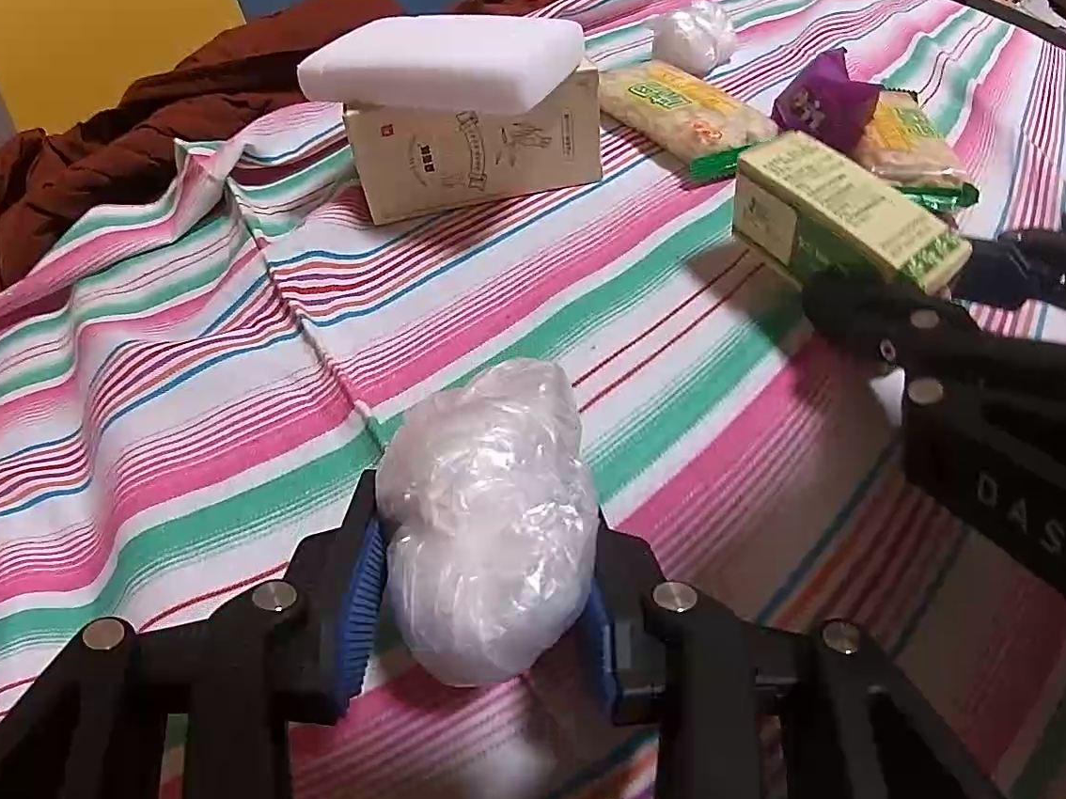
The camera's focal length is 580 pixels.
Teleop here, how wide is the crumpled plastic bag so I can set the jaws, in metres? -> 0.03 m
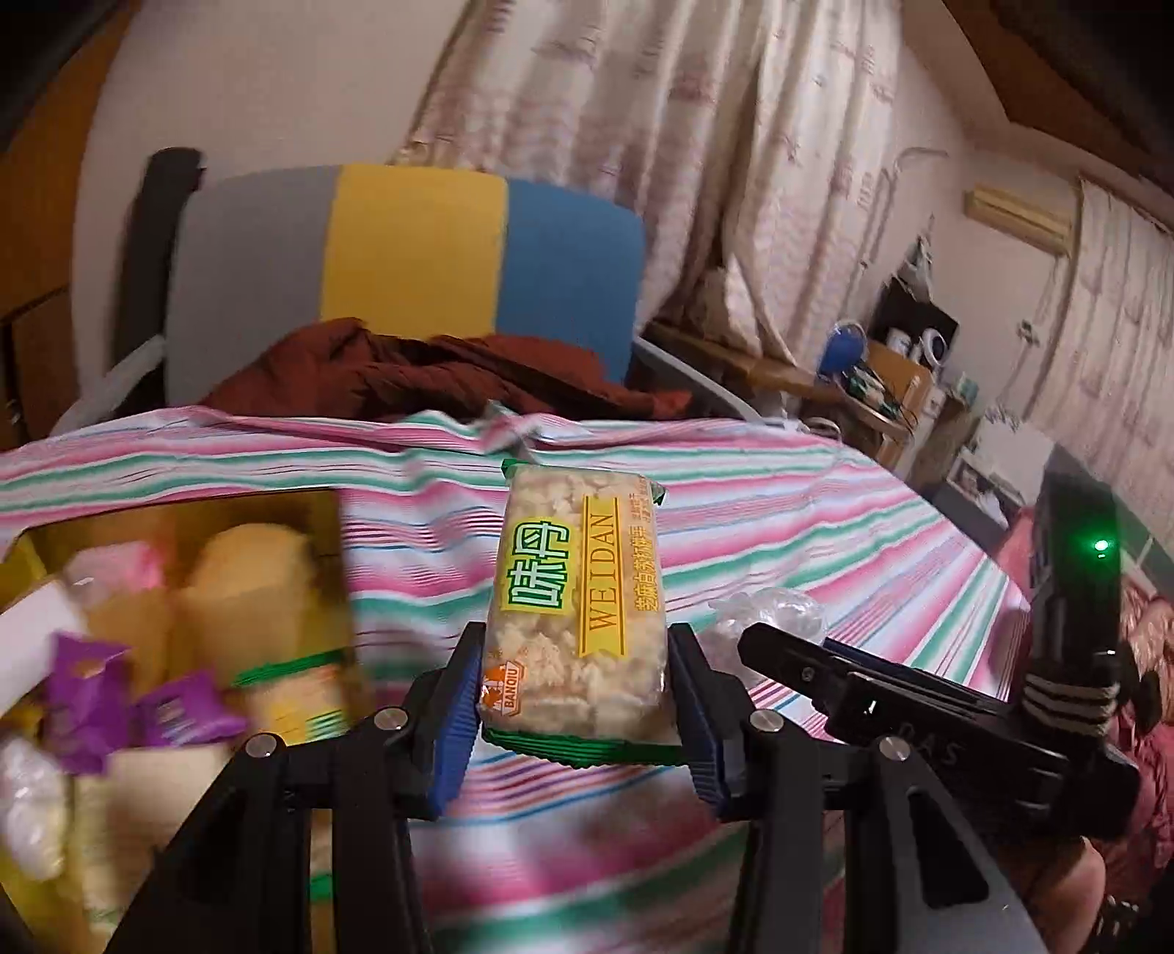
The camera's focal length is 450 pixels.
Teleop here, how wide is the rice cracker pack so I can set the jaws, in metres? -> 0.04 m
